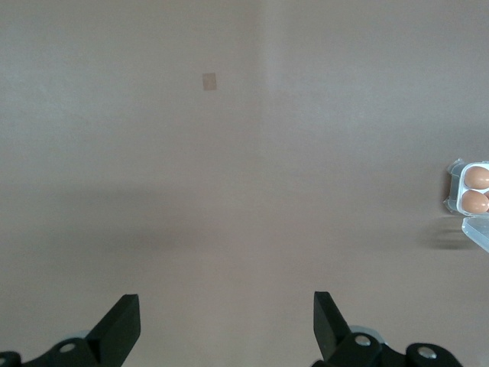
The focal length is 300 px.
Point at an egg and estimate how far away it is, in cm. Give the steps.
Position in the image: (476, 180)
Edges: (476, 166), (476, 189)
Apparent size = 189 - 166 = 23 px
Real size ≈ 4.2 cm
Depth = focal length × real size / apparent size = 300 × 4.2 / 23 = 54.8 cm
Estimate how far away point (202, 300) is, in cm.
59.7
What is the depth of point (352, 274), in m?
0.599
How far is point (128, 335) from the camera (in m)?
0.137
